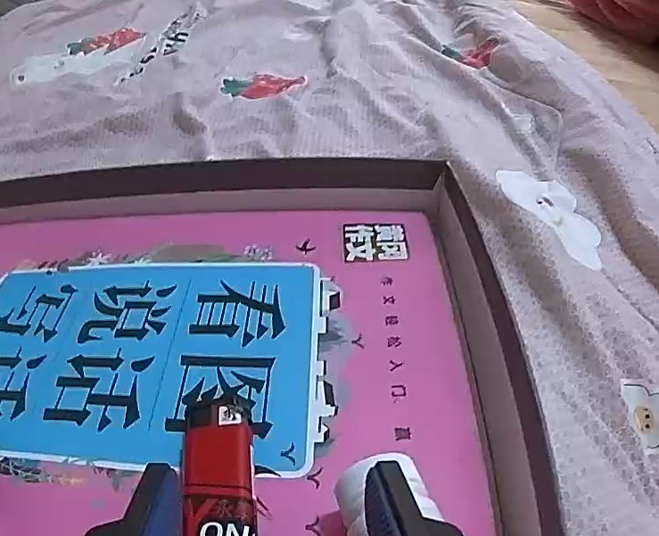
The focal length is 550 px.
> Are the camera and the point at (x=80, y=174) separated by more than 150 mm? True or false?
true
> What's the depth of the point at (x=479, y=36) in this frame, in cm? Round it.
around 56 cm
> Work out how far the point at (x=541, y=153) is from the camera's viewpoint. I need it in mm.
around 387 mm
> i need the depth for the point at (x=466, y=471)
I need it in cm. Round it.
around 17 cm
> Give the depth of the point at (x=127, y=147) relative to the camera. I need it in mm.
around 378 mm
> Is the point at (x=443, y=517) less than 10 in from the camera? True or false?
true
